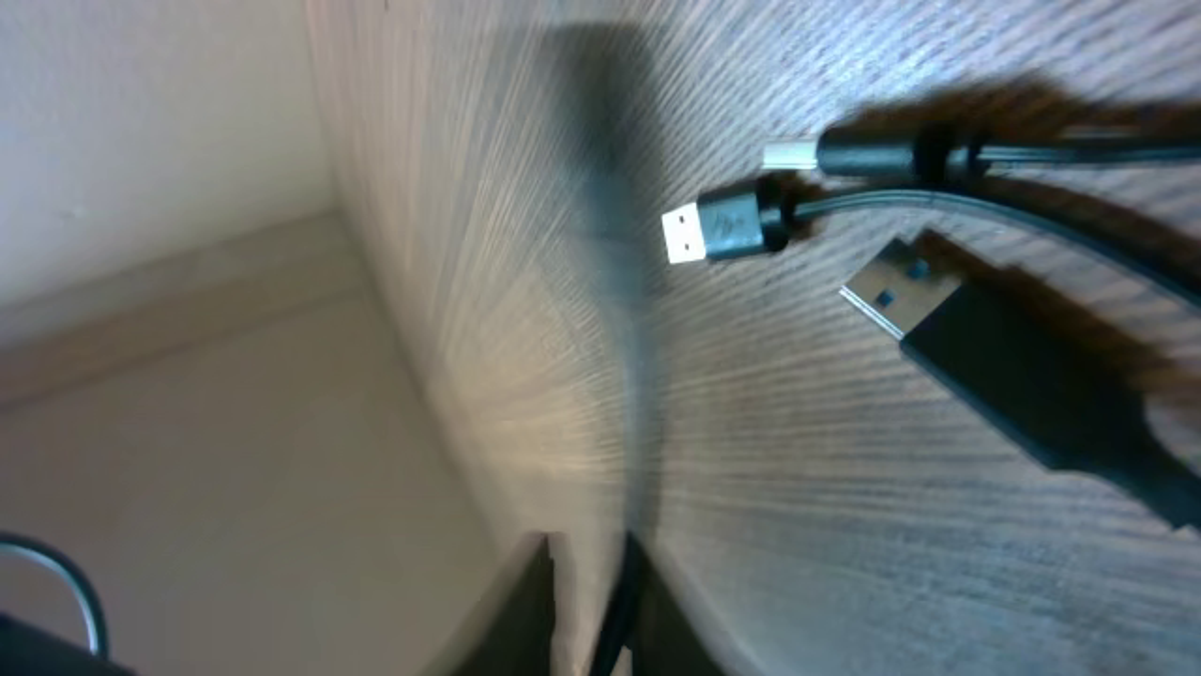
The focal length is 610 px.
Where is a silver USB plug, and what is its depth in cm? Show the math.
Location: (897, 288)
Opposite edges: (868, 315), (928, 261)
Size in pixels = sqrt((928 - 868)^2 + (315 - 261)^2) = 81 px
Physical size ≈ 1.2 cm
Depth = focal length * physical size / size in pixels = 610 * 1.2 / 81 = 9.0 cm
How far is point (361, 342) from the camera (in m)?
0.82
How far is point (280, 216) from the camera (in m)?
0.78
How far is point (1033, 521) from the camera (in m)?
0.10
